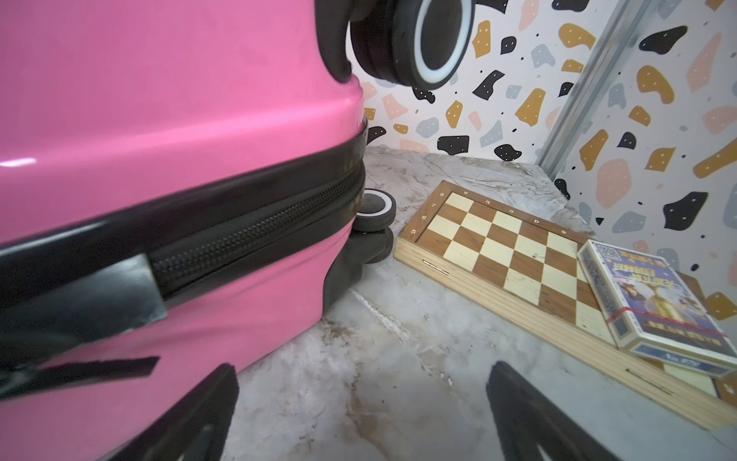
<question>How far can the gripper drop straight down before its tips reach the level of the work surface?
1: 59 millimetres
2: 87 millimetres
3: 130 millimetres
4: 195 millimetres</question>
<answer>2</answer>
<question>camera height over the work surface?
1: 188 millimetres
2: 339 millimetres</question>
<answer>1</answer>
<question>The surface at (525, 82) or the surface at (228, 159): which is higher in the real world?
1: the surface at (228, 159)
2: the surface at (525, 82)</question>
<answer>1</answer>
